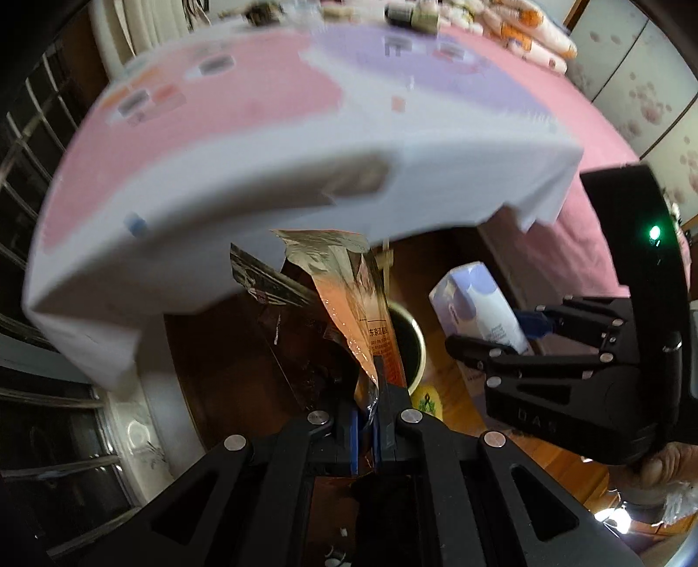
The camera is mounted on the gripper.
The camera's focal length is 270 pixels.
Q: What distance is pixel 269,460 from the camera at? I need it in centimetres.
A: It's roughly 6.3 cm from the lens.
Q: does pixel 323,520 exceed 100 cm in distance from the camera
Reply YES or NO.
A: NO
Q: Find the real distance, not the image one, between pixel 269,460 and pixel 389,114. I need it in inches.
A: My estimate is 8.5 in.
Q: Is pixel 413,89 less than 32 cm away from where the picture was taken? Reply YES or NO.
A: YES
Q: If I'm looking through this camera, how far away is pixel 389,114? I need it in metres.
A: 0.168 m, roughly.
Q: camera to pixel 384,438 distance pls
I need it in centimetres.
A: About 7.1 cm.
